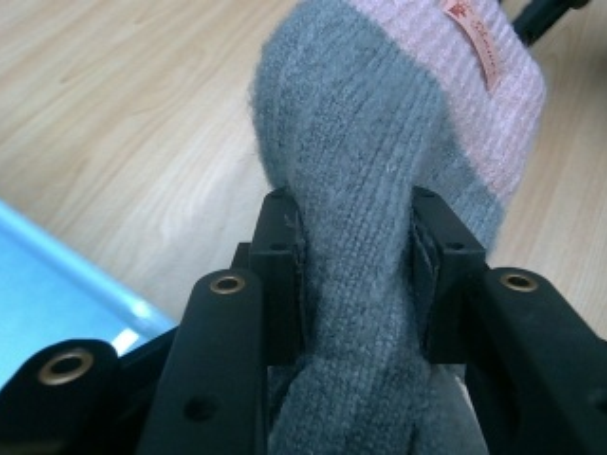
**Question:** What's the depth to the point at <179, 217>, in inches?
**Answer:** around 10.0 inches

**Question:** Who is nearer to the camera, the point at <296, 327> or the point at <232, 196>?
**Answer:** the point at <296, 327>

**Question:** Tell me how far into the scene the grey knitted sock at <367, 190> sits, measured from the camera. I need it in inches.
**Answer:** around 3.6 inches

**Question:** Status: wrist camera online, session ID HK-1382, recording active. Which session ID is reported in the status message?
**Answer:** HK-1382

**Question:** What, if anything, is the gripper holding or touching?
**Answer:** A grey and pink knitted item

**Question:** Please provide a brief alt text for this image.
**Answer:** Knitted grey and pink item between black gripper jaws

**Question:** I'd like to know the distance between the point at <31, 114> and the point at <296, 327>. I need it in inches.
**Answer:** around 11.5 inches

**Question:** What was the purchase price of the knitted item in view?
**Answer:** The photo does not show what the knitted item cost.

